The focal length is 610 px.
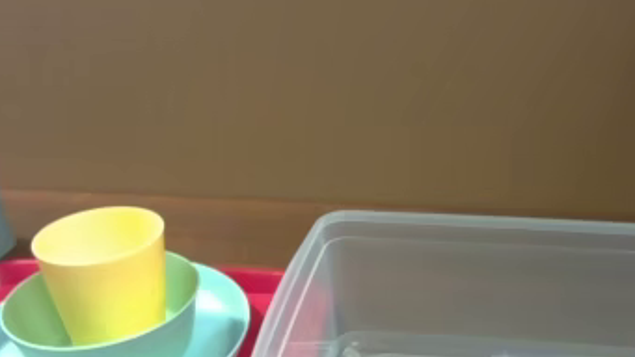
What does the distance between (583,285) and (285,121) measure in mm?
344

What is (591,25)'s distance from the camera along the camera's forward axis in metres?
0.519

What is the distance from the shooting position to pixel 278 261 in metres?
0.520

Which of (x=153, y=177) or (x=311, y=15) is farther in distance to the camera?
(x=153, y=177)

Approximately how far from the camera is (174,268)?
396 millimetres

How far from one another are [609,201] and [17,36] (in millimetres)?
607

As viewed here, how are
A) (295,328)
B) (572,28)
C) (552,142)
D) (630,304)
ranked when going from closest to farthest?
(295,328)
(630,304)
(572,28)
(552,142)

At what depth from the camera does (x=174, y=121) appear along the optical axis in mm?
632

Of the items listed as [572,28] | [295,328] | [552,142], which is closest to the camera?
[295,328]

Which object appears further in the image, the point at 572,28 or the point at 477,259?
the point at 572,28

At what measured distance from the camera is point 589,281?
1.137 ft

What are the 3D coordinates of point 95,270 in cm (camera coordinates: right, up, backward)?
(-12.2, -5.2, -34.3)

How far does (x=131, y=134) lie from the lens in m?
0.647

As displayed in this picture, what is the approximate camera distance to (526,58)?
0.541 metres

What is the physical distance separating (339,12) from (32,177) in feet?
1.272

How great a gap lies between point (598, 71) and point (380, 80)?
0.650 ft

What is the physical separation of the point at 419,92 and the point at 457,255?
0.829 ft

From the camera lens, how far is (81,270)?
1.122ft

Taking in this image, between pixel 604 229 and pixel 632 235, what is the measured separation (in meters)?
0.016

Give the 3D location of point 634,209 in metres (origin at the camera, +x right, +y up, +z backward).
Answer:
(0.314, -0.030, -0.572)

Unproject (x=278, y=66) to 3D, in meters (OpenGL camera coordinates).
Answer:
(-0.035, 0.106, -0.589)

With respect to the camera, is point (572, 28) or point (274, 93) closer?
point (572, 28)

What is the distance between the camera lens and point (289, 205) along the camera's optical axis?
0.633 m
